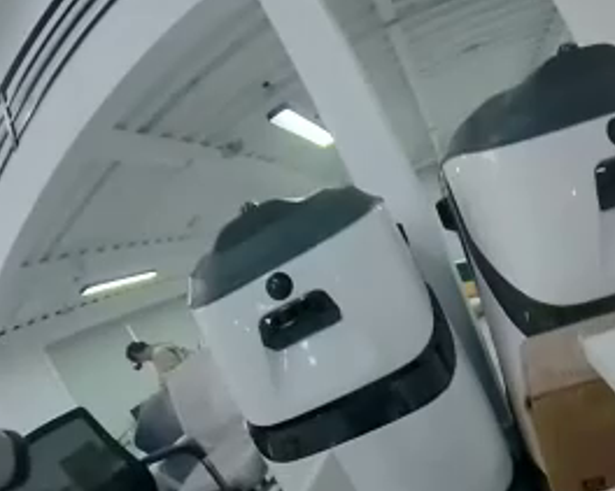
**distance camera the spot at (310, 224)
Give it in centimetres.**
About 72.9cm from the camera.

**distance camera the spot at (394, 66)
Give it in centimetres.**
About 345.5cm from the camera.

**distance camera the spot at (306, 164)
Give it in centimetres.**
About 527.6cm from the camera.

**distance camera the spot at (599, 201)
Give it in centimetres.**
About 47.2cm from the camera.

**distance camera the spot at (222, 247)
Give it in centimetres.**
About 77.6cm from the camera.

**distance camera the spot at (376, 282)
Give it in centimetres.**
About 69.7cm from the camera.

